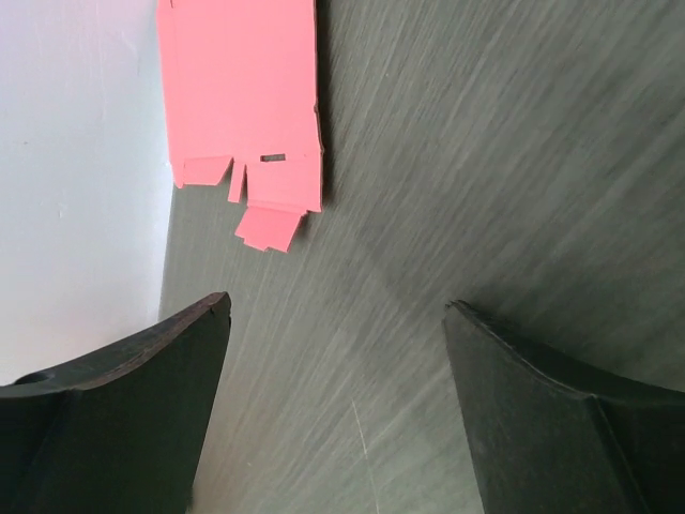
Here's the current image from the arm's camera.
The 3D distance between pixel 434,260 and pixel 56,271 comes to four hundred eighty-seven millimetres.
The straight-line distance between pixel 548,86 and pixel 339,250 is one hundred nineteen millimetres.
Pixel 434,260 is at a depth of one hundred sixty millimetres.
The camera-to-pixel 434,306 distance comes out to one hundred sixty-three millimetres.
